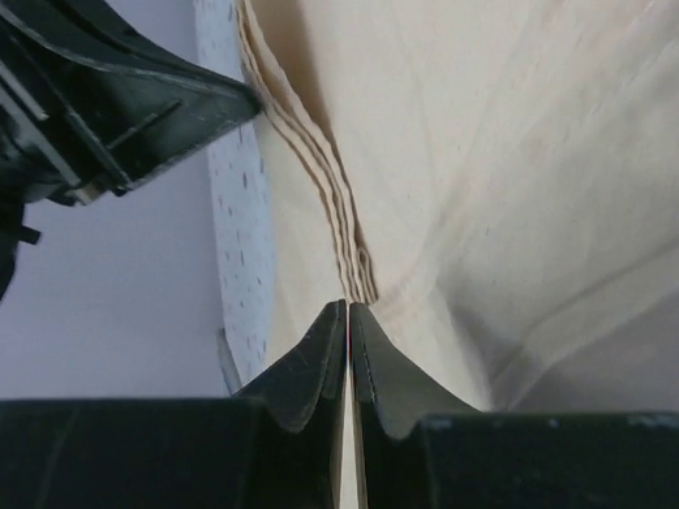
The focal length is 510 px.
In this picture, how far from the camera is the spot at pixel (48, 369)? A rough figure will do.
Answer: 80 centimetres
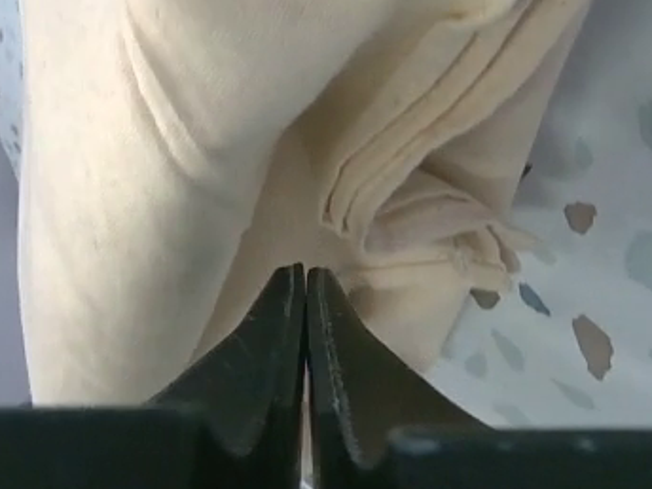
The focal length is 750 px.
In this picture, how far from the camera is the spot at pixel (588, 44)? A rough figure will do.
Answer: 17 centimetres
